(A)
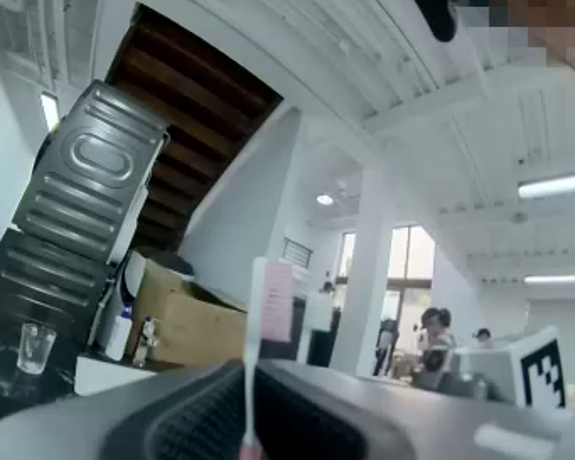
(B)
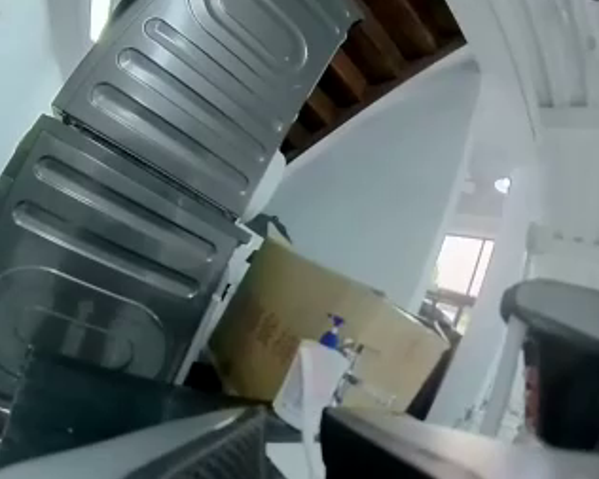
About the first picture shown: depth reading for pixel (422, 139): 2.2 meters
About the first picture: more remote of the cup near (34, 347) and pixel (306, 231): pixel (306, 231)
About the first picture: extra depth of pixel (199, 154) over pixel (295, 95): 0.5 meters
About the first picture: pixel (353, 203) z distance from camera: 3.3 meters
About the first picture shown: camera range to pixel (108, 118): 1.0 meters
